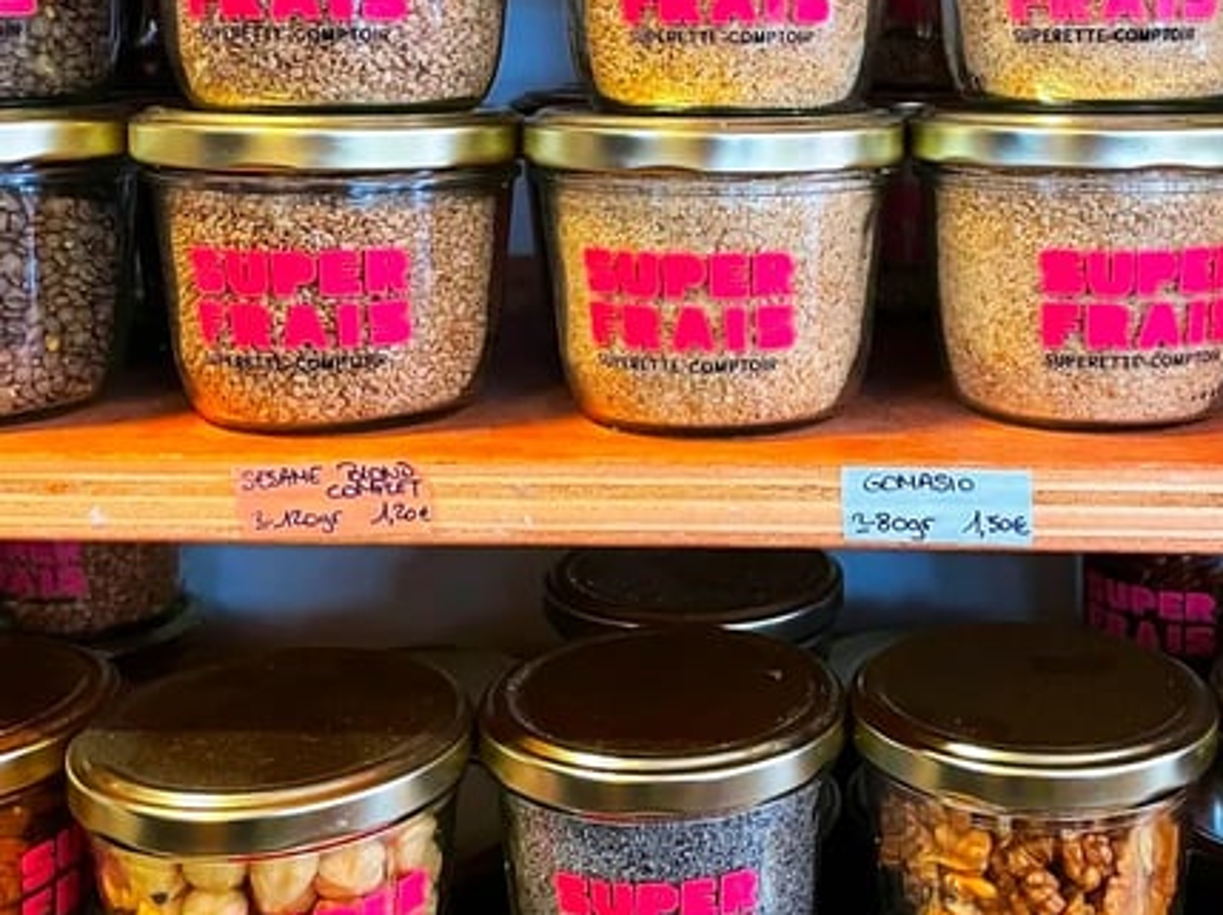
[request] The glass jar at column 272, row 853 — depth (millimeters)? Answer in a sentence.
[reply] The glass jar at column 272, row 853 has a depth from the camera of 559 mm.
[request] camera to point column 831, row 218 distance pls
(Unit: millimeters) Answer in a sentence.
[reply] Point column 831, row 218 lies at roughly 572 mm from the camera.
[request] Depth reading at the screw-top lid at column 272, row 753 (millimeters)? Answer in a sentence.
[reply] The distance from the camera to the screw-top lid at column 272, row 753 comes out to 586 mm.
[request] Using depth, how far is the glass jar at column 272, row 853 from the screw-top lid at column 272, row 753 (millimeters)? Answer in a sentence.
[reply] The actual distance between the glass jar at column 272, row 853 and the screw-top lid at column 272, row 753 is close to 34 mm.
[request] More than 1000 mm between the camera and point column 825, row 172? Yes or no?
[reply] No.
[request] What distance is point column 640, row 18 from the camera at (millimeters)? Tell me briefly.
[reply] Point column 640, row 18 is at a depth of 565 mm.
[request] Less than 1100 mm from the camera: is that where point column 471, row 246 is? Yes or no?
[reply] Yes.
